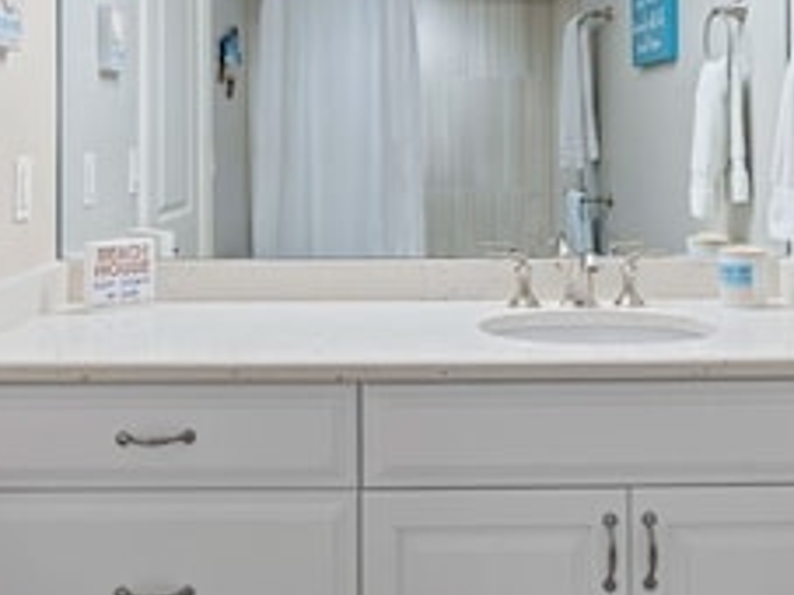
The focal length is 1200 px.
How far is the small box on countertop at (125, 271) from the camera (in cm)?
234.0
